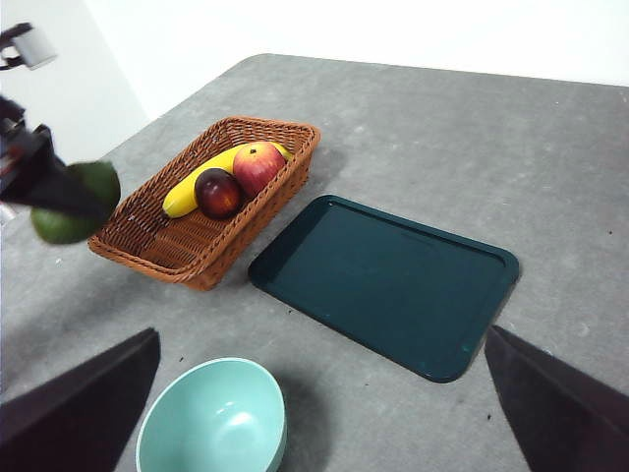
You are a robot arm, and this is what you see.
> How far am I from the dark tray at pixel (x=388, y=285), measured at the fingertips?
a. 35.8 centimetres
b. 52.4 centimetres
a
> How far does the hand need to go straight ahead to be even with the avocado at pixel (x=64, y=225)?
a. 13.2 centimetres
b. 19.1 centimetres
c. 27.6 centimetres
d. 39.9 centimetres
c
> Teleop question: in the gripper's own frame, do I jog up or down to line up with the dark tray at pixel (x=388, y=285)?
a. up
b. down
b
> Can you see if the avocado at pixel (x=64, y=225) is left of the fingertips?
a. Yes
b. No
a
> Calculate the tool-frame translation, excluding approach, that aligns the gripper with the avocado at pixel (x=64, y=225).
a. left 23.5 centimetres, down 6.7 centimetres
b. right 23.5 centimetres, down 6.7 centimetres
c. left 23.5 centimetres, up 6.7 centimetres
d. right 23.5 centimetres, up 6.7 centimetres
a
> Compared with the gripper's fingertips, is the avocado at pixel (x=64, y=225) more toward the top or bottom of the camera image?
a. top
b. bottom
a
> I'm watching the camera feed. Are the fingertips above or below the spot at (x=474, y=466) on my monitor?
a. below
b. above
b
